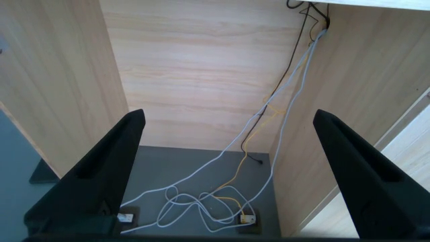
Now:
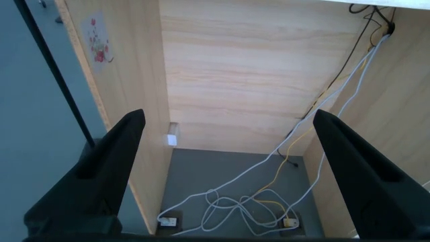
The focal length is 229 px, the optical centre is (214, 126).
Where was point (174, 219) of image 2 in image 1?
[130, 215]
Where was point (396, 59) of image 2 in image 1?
[330, 53]
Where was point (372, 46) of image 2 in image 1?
[312, 40]
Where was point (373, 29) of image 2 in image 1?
[312, 24]
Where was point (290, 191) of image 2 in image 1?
[251, 188]
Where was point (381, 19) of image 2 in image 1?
[318, 14]
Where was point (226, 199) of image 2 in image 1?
[185, 196]
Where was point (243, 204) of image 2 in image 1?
[201, 201]
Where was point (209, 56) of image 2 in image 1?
[157, 52]
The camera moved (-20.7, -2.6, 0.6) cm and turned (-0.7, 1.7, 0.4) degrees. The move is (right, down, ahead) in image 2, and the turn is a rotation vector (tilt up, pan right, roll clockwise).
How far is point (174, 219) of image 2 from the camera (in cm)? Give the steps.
Match in image 1: (130, 215)
Lens distortion: small
Without the rotation = (130, 215) rotated by (0.7, -1.7, -0.4) degrees = (123, 213)
Shift in x = 123 − 174 = -51 px
Pixels from centre = 123 − 214 = -91 px
Depth = (focal length × move right − pixels from centre × move ahead) ÷ shift = (229 × (-20.7) − (-91) × 0.6) ÷ (-51) = (-4740.3 − (-54.6)) ÷ (-51) = -4685.7 ÷ (-51) = 91.9 cm
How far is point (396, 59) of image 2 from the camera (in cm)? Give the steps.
Match in image 1: (330, 53)
Lens distortion: small
Without the rotation = (330, 53) rotated by (0.7, -1.7, -0.4) degrees = (322, 50)
Shift in x = 322 − 396 = -74 px
Pixels from centre = 322 − 214 = 108 px
Depth = (focal length × move right − pixels from centre × move ahead) ÷ shift = (229 × (-20.7) − 108 × 0.6) ÷ (-74) = (-4740.3 − 64.8) ÷ (-74) = -4805.1 ÷ (-74) = 64.9 cm
